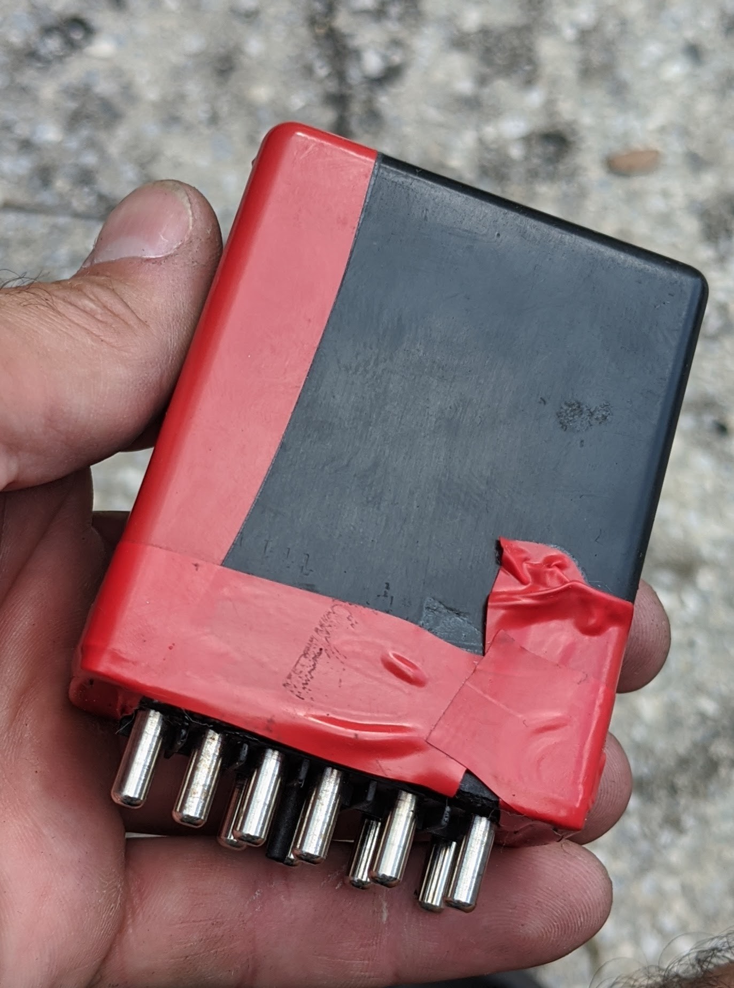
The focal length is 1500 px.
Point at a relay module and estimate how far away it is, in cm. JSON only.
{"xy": [391, 522], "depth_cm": 20.2}
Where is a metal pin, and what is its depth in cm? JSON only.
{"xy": [260, 799], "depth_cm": 19.6}
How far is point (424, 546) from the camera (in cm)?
20.1
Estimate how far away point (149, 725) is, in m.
0.197
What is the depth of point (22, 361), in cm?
21.1
